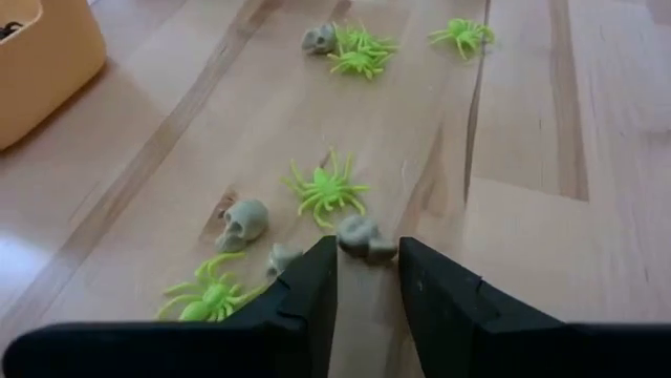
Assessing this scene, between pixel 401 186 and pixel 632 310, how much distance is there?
0.263 feet

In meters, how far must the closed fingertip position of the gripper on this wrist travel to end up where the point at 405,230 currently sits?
0.016

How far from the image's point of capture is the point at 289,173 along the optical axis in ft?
0.430

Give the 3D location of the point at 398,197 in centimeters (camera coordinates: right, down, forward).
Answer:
(2.2, 0.2, 12.5)

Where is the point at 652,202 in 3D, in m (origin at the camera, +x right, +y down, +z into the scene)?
(0.115, 0.004, 0.123)

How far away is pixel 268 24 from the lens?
0.188 metres

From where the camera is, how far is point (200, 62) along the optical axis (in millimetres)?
170

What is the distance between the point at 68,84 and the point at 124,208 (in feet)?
0.235

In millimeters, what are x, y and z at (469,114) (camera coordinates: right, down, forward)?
(57, -34, 149)

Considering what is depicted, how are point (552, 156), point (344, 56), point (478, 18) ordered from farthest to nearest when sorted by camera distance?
point (478, 18) > point (344, 56) > point (552, 156)

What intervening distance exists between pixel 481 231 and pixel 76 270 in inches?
5.37

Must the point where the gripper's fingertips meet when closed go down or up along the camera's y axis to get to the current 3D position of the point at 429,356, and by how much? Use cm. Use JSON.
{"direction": "down", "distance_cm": 1.9}

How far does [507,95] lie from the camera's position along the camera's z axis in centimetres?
15.5

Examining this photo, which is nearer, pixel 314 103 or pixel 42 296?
pixel 42 296

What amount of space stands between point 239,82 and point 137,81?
0.050 metres

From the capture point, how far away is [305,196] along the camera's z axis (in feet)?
0.408

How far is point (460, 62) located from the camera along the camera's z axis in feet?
0.554

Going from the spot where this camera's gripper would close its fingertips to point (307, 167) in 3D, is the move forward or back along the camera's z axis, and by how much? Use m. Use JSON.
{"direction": "forward", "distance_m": 0.023}

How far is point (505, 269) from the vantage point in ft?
0.359

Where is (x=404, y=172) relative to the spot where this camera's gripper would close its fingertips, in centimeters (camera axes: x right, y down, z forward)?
(1.5, -2.6, 2.2)

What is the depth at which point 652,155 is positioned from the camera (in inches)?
5.31

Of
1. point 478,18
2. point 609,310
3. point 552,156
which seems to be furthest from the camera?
point 478,18

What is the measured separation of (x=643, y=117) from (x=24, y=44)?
0.829ft

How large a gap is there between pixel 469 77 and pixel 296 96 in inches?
3.28

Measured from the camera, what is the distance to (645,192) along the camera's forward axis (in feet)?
0.411
